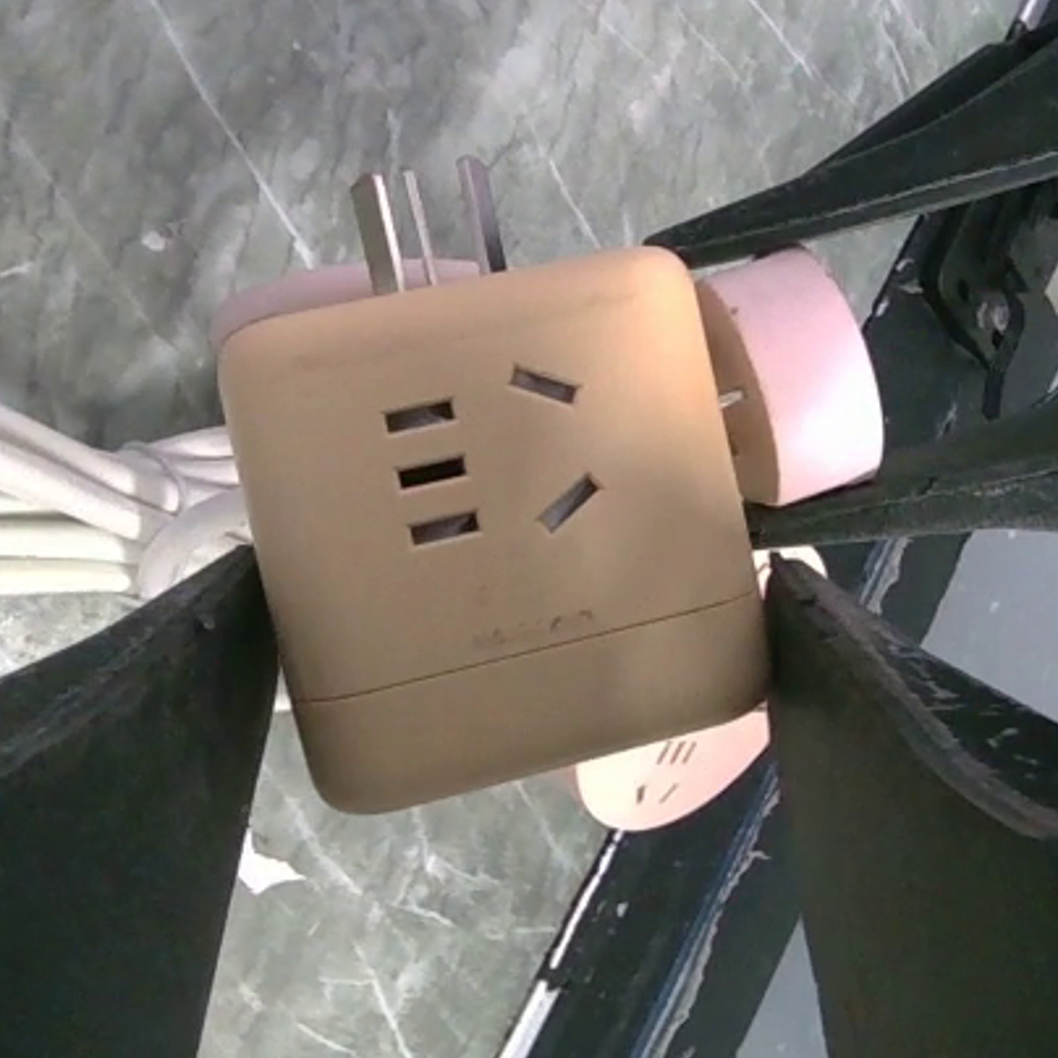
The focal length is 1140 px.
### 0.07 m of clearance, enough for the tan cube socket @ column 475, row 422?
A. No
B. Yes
B

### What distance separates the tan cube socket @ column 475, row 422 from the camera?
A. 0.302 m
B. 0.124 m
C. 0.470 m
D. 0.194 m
B

